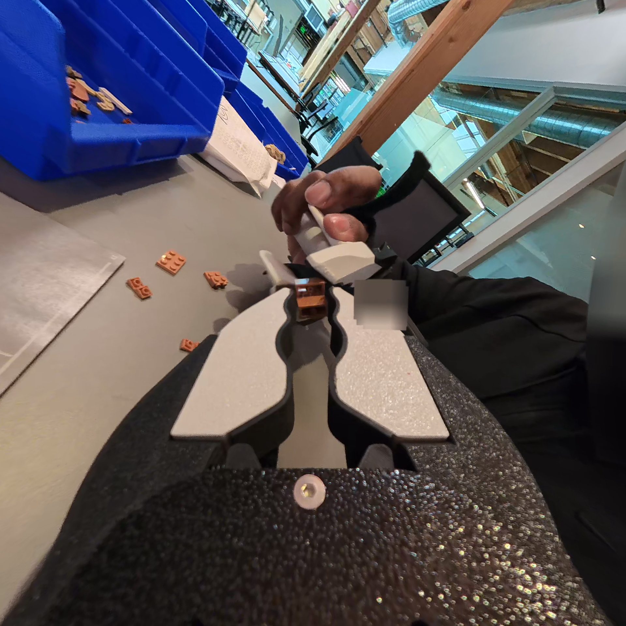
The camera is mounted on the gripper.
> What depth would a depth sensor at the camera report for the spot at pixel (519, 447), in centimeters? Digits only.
25.6
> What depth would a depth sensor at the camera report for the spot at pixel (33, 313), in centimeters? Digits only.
13.7
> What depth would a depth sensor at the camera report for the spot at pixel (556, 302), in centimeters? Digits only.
34.6
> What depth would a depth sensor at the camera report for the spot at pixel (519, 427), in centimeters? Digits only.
26.7
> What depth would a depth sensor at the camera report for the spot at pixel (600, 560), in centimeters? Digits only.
19.0
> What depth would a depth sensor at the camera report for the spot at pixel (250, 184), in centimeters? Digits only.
41.0
